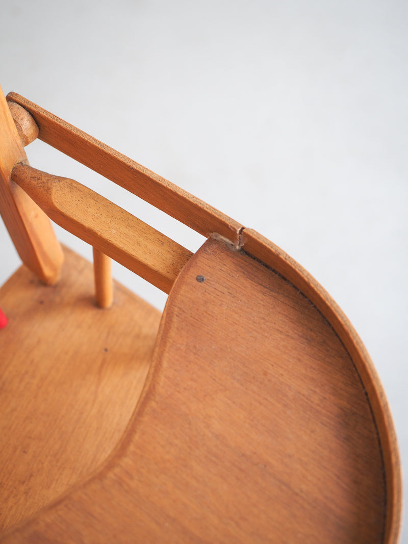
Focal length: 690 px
Give me the range from the camera to the turned wooden dowel at (103, 279). A rough figure will do. Tell me briefly. Answer: The camera is 25 inches from the turned wooden dowel at (103, 279).
